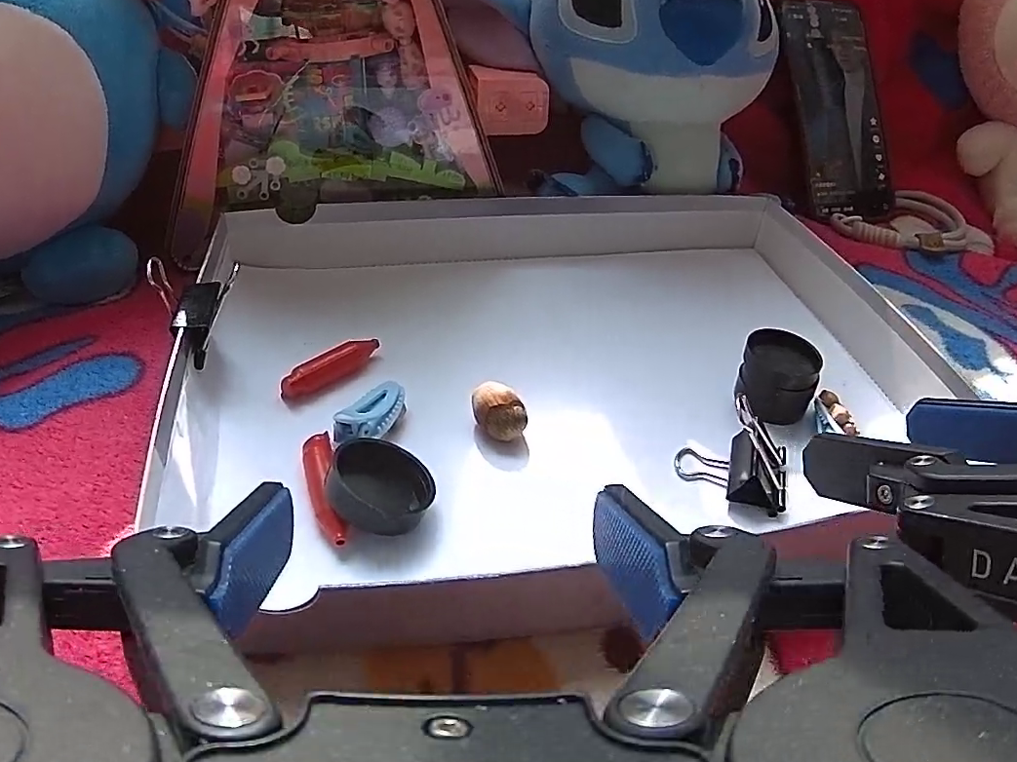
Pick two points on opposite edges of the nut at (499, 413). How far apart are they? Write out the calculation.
Actual span ≈ 2.1 cm
Edges: (499, 383), (499, 443)
Span in the image = 443 − 383 = 60 px
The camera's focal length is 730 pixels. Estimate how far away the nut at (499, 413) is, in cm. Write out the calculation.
Distance = focal length × actual span / span in the image = 730 × 2.1 / 60 = 25.6 cm
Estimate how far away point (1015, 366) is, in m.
0.302
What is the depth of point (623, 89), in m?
0.355
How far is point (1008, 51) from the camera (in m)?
0.400
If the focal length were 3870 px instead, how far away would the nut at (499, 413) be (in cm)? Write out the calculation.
Distance = focal length × actual span / span in the image = 3870 × 2.1 / 60 = 135.4 cm
